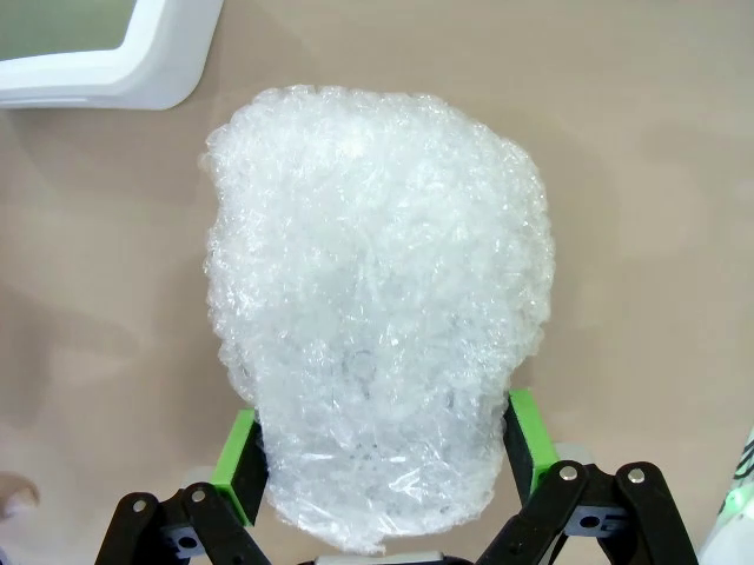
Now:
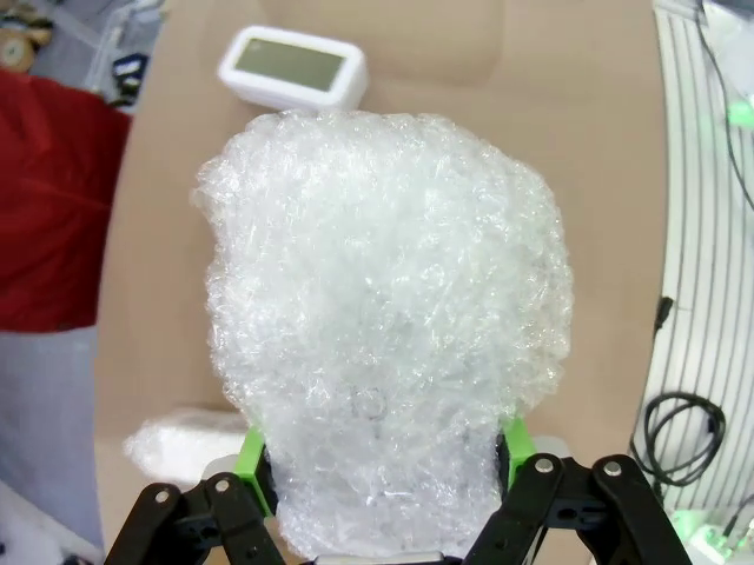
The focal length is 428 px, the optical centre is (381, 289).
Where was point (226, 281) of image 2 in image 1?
moved
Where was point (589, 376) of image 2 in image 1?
[690, 456]
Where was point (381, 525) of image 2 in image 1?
moved
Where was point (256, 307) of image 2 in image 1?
moved
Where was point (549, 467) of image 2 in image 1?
on the gripper
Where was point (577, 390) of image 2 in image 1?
[674, 478]
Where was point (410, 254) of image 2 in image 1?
moved
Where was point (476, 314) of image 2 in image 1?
moved
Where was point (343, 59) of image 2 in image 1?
out of view
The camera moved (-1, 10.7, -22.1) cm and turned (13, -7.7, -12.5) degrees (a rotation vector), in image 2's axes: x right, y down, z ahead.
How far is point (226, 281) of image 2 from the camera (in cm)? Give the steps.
In image 1: it moved, so can't triangulate
Depth by eye ≈ 10.3 cm
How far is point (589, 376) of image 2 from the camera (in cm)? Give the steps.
In image 1: (690, 456)
Lens distortion: too large to triangulate
Depth by eye ≈ 36.8 cm
